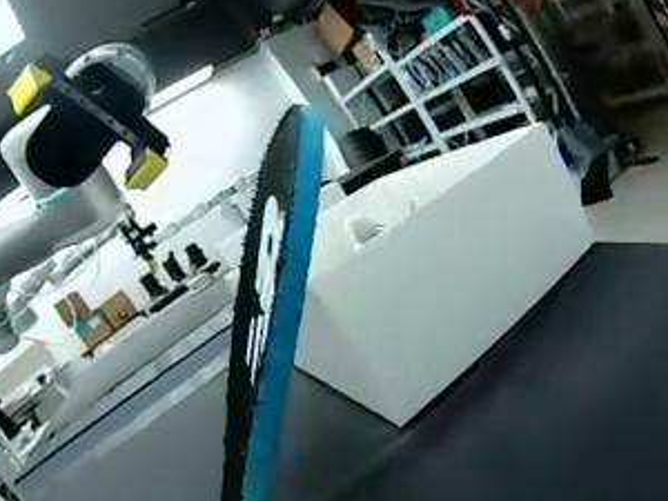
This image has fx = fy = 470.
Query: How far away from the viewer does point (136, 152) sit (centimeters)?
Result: about 32.2 centimeters
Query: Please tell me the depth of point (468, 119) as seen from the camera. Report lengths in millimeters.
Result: about 4005 millimeters
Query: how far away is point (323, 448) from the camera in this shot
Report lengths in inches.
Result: about 15.1 inches
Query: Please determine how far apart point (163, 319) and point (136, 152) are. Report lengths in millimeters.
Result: about 1889 millimeters
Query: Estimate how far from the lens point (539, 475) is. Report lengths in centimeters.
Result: about 23.4 centimeters
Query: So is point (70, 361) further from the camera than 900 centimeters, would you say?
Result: nope
